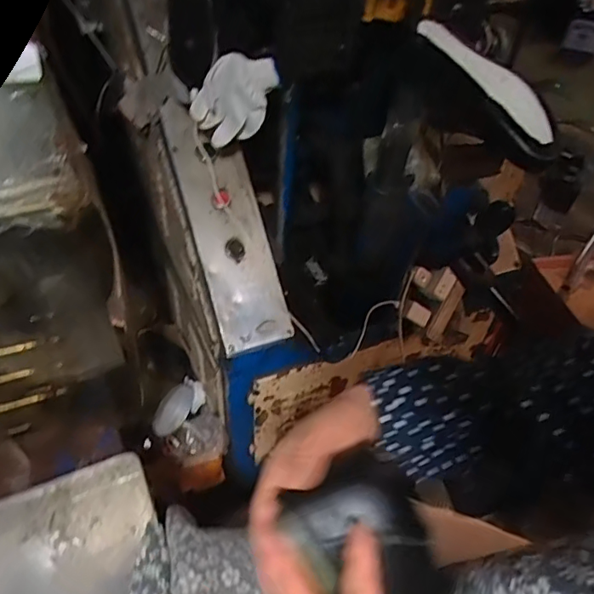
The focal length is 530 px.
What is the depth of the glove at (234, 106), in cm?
79.1
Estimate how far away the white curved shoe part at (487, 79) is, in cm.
65.8
